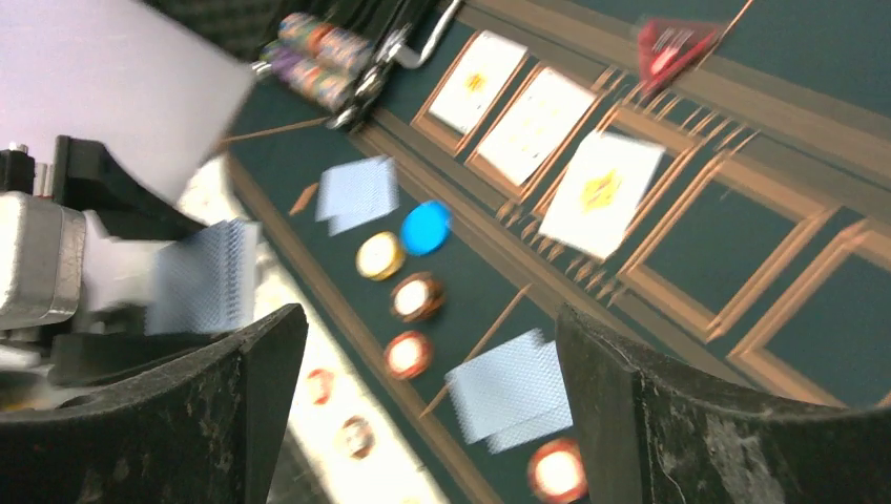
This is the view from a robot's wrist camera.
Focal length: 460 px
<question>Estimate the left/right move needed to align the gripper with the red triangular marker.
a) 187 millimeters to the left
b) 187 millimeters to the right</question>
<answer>b) 187 millimeters to the right</answer>
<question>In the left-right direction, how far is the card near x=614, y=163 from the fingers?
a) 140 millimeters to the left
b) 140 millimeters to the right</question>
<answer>b) 140 millimeters to the right</answer>
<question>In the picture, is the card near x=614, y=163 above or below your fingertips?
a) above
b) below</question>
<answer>a) above</answer>
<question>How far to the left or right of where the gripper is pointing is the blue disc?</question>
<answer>17 millimeters to the left</answer>
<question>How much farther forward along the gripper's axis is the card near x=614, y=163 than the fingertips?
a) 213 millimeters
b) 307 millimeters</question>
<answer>a) 213 millimeters</answer>
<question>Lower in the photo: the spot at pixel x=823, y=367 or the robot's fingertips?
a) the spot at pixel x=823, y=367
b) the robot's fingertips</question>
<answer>a) the spot at pixel x=823, y=367</answer>
